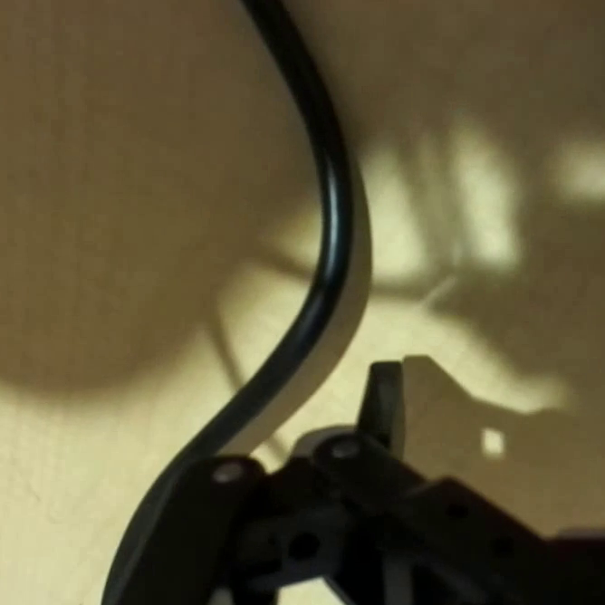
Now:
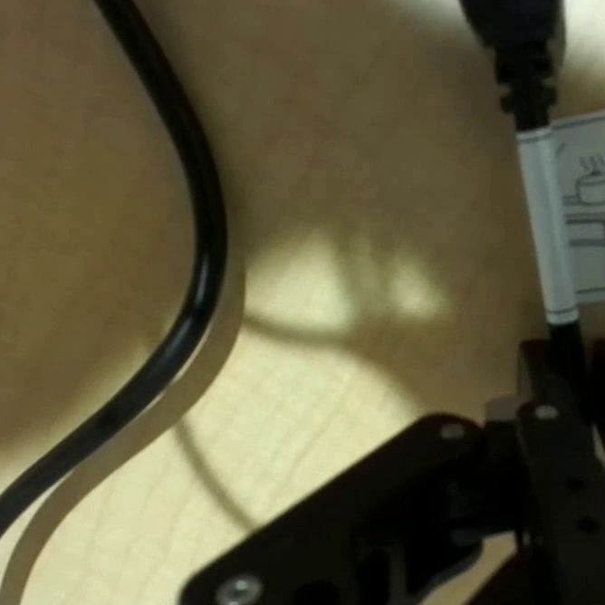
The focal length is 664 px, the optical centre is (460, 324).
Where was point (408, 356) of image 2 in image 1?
[519, 335]
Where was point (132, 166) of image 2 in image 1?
[235, 125]
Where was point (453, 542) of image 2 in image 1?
on the gripper
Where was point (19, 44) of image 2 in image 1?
out of view
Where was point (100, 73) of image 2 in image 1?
[203, 25]
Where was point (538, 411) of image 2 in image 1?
on the gripper
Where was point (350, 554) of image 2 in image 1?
on the gripper
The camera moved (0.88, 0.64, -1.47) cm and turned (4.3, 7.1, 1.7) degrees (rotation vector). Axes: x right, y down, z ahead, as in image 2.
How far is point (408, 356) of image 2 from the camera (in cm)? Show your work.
In image 1: (519, 335)
Lens distortion: small
Without the rotation = (519, 335) rotated by (-4.3, -7.1, -1.7) degrees = (438, 384)
Disparity in x = 438 - 408 = 30 px
Pixels from centre = 438 - 460 = -22 px
Depth = (focal length * move right - pixels from centre * move ahead) / disparity = (664 * 0.88 - (-22) * (-1.47)) / 30 = (584.32 - 32.34) / 30 = 551.98 / 30 = 18.4 cm
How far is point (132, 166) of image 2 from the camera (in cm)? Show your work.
In image 1: (235, 125)
Lens distortion: small
Without the rotation = (235, 125) rotated by (-4.3, -7.1, -1.7) degrees = (139, 178)
Disparity in y = 178 - 166 = 12 px
Pixels from centre = 178 - 324 = -146 px
Depth = (focal length * move down - pixels from centre * move ahead) / disparity = (664 * 0.64 - (-146) * (-1.47)) / 12 = (424.96 - 214.62) / 12 = 210.34 / 12 = 17.5 cm
